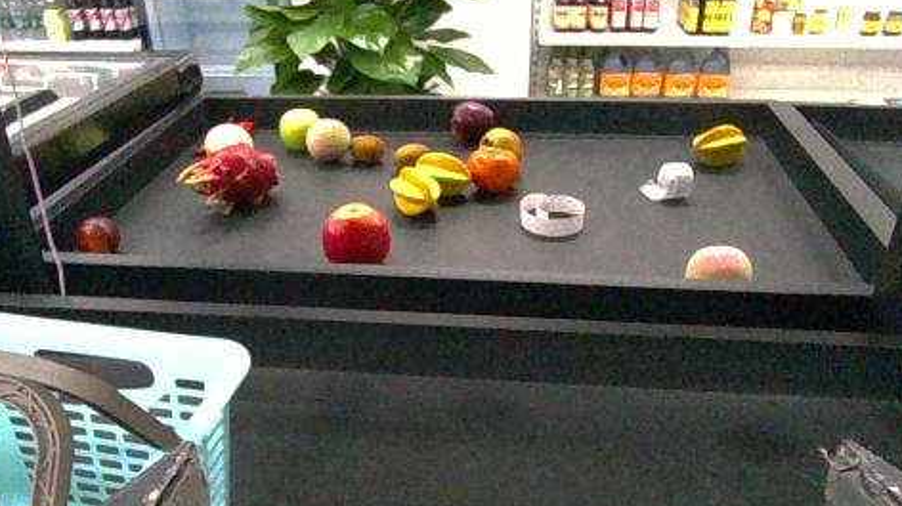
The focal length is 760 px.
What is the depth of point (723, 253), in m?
0.982
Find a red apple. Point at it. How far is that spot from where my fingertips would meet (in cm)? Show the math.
Where the fingertips would meet: pixel (498, 460), depth ≈ 10.0 cm
Red apple: pixel (354, 228), depth ≈ 104.6 cm
Forward = object depth - fingertip depth = 104.6 - 10.0 = 94.6 cm
Right of the fingertips ≈ -12.3 cm
Down from the fingertips ≈ -10.8 cm
Total distance = √(forward² + right² + down²) = √(94.6² + (-12.3)² + (-10.8)²) = 96.0 cm
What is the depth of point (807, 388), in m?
0.813
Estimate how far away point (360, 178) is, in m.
1.333
